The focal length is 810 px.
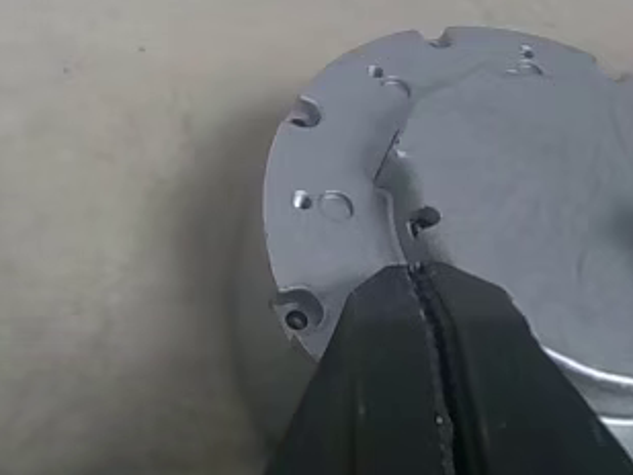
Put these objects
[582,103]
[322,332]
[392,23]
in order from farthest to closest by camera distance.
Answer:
1. [392,23]
2. [582,103]
3. [322,332]

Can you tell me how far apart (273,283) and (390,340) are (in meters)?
0.040

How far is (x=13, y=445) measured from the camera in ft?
0.377

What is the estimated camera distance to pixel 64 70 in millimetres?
161

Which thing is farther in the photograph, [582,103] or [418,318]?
[582,103]

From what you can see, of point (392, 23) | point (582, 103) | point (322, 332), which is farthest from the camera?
point (392, 23)

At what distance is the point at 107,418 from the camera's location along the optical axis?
0.122m

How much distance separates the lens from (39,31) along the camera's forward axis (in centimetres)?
16.5

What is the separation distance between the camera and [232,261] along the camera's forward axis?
0.490ft

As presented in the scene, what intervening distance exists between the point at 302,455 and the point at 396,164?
69 millimetres

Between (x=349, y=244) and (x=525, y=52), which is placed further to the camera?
(x=525, y=52)

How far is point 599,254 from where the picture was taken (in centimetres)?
12.3

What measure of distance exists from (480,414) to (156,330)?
0.080 metres

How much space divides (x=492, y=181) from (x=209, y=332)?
0.053 meters

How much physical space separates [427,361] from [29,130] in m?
0.105

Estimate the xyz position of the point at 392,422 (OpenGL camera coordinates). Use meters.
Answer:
(0.006, -0.015, -0.064)

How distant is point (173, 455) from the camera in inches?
4.81

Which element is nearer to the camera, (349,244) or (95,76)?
(349,244)

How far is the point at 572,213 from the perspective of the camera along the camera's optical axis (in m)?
0.128

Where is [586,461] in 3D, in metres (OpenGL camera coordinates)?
(0.021, -0.017, -0.062)

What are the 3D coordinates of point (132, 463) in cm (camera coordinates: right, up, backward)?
(-2.7, -3.3, -11.9)

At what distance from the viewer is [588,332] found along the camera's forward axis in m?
0.114

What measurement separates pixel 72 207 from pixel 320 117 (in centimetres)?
4.7
